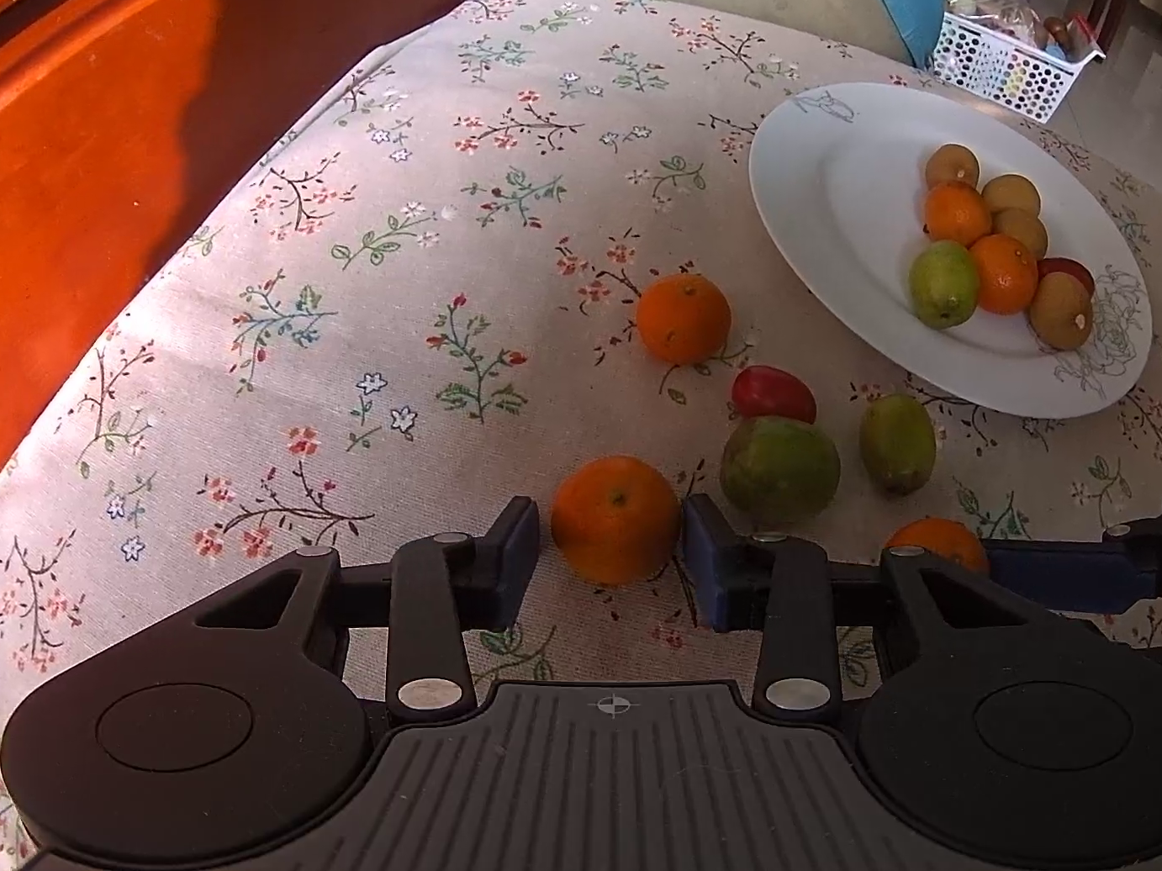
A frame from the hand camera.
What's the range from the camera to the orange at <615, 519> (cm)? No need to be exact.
Looks like 14 centimeters.

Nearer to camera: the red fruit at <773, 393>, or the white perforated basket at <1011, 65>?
the red fruit

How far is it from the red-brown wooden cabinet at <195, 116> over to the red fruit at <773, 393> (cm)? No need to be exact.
Around 27 centimeters.

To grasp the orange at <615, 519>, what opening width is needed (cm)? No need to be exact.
3 centimeters or so.

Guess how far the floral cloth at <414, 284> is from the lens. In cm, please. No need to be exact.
I'd estimate 23 centimeters.

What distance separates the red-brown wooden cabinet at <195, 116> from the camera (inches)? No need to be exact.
Depth: 9 inches.

